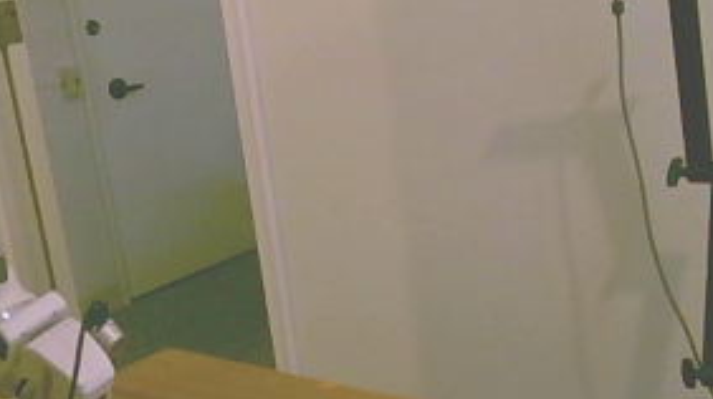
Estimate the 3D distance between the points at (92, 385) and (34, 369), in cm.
7.6
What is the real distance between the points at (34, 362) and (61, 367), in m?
0.050
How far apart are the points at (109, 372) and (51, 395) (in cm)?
7.8
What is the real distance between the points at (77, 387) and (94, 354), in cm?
3.1
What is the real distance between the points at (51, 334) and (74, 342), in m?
0.021
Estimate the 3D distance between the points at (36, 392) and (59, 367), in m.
0.101
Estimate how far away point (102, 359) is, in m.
0.841
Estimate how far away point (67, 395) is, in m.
0.858
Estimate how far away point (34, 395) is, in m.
0.919
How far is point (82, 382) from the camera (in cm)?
82.8
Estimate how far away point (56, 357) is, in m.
0.832
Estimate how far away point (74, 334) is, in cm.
85.0
